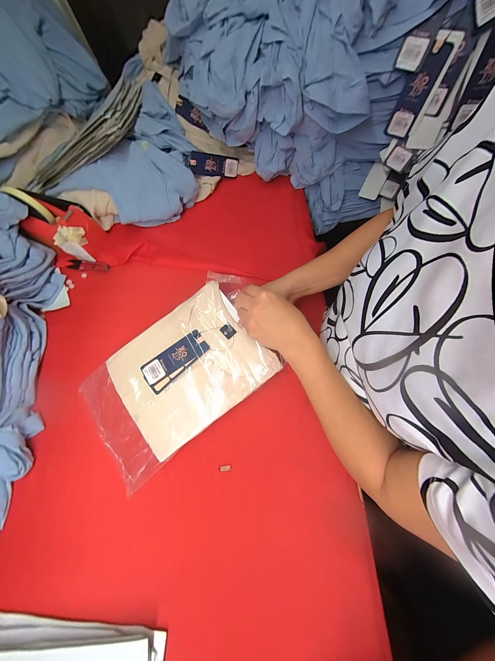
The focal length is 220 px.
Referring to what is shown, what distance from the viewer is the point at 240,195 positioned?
0.57m

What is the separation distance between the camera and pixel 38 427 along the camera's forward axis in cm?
40.1

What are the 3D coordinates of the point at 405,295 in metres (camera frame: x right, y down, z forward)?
(0.155, -0.034, 0.222)

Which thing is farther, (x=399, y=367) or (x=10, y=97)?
(x=10, y=97)

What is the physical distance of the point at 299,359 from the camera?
302 mm

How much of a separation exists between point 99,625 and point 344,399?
469mm

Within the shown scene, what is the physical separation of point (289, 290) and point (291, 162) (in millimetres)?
347

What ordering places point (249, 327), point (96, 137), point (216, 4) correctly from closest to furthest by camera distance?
point (249, 327), point (216, 4), point (96, 137)

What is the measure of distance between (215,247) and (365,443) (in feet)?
1.50

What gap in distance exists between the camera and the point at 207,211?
0.56 m

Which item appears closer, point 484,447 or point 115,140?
point 484,447

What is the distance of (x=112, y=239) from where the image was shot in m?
0.53

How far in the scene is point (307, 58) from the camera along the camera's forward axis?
1.233 ft

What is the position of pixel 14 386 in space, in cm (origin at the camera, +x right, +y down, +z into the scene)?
(-42.0, 10.1, 40.1)

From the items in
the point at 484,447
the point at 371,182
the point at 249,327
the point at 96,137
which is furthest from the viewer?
the point at 371,182

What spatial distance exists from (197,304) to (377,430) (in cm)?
32.7

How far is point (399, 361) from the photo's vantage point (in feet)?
0.69

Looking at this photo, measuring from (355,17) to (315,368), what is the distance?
51.0cm

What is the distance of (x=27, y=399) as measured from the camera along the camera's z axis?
0.41m

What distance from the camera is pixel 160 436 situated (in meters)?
0.36

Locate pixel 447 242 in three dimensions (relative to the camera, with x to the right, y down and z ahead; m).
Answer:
(0.169, -0.074, 0.192)

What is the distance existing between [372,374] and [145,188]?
0.58m
